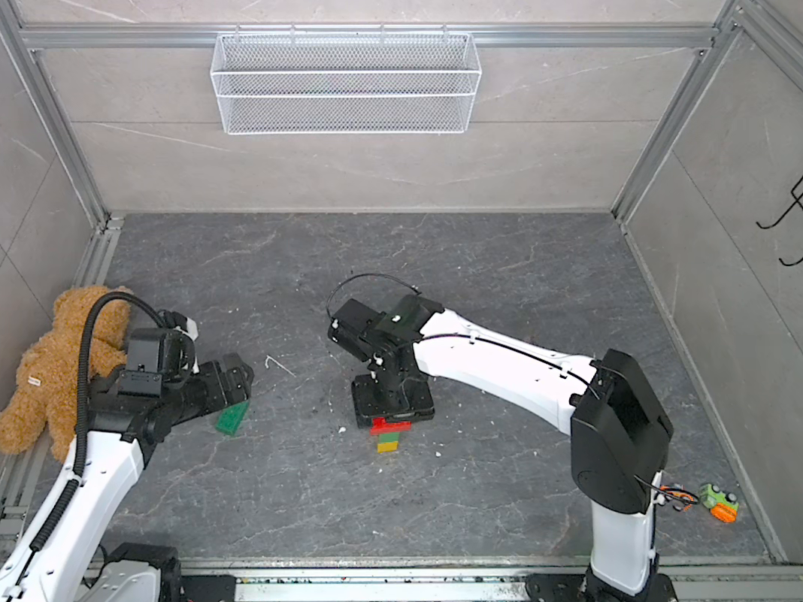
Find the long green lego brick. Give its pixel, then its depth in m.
(228, 418), 0.912 m
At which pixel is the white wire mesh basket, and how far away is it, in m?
(284, 89), 0.902 m
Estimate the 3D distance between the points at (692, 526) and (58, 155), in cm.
128.4
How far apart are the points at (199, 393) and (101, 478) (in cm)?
21.6
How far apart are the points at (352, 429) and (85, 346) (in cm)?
47.3
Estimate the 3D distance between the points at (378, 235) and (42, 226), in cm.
66.6
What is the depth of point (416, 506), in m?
0.839
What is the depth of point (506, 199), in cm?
124.7
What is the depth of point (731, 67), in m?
0.949
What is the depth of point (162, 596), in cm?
65.0
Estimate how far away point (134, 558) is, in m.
0.653
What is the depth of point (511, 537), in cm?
81.1
